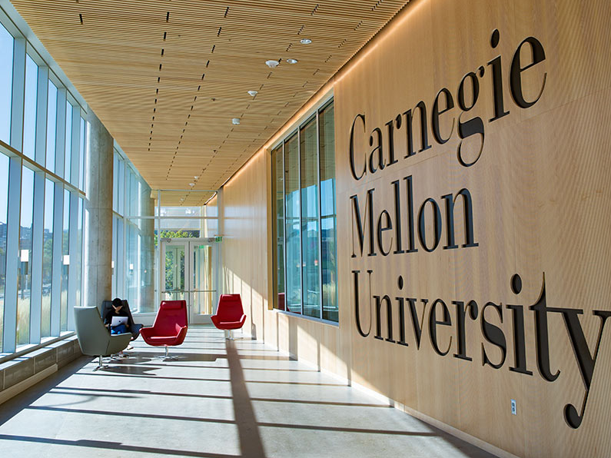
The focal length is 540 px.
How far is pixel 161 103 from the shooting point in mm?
8074

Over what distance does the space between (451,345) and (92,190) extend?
8.70 m

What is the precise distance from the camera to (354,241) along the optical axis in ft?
22.1

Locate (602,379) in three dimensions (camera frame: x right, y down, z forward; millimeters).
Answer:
(1790, 904, 3212)

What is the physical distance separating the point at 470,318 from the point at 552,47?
2165mm

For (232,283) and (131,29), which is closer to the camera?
(131,29)

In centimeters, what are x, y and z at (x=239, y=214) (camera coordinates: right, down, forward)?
(-175, -38, 1419)

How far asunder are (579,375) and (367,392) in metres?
3.28

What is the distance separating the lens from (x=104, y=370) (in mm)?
8493

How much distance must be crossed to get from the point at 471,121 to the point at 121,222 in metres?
12.4

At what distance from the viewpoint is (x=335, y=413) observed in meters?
5.52

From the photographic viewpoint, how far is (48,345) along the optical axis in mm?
8592

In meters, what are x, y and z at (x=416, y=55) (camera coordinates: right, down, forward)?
(1.10, -1.70, 5.26)

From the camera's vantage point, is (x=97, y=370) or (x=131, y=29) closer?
(x=131, y=29)

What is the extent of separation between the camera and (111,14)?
5.23m

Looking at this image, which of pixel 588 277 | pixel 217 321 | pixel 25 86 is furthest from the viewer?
pixel 217 321

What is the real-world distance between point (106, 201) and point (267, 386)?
6.21 meters

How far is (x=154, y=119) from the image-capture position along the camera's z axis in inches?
352

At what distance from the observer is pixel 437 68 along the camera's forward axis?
488 centimetres

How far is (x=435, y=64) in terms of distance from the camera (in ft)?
16.2

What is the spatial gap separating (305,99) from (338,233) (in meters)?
2.36

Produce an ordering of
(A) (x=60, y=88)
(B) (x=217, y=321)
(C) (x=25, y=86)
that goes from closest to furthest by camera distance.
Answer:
1. (C) (x=25, y=86)
2. (A) (x=60, y=88)
3. (B) (x=217, y=321)
